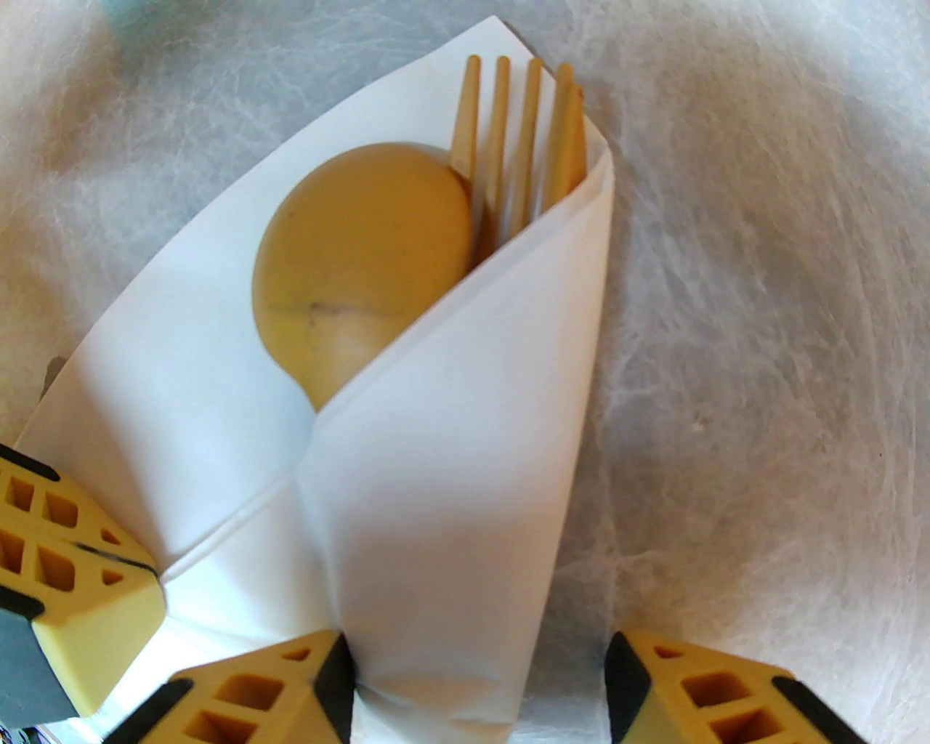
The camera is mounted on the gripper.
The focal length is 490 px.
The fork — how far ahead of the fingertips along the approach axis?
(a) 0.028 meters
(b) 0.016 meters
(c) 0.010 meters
a

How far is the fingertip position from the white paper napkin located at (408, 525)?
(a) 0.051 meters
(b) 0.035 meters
b

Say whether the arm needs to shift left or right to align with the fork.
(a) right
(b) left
a

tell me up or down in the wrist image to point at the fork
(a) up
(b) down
a

